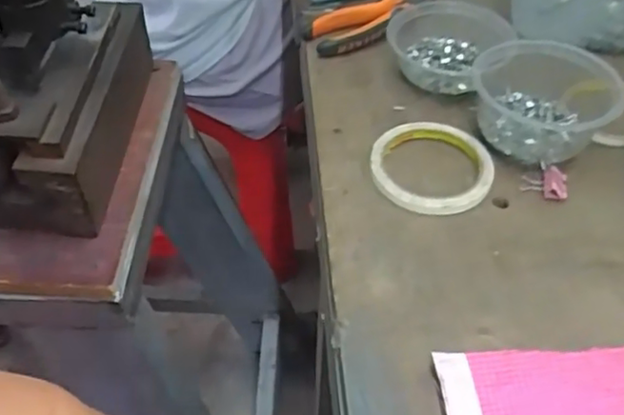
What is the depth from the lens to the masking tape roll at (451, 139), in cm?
51.3
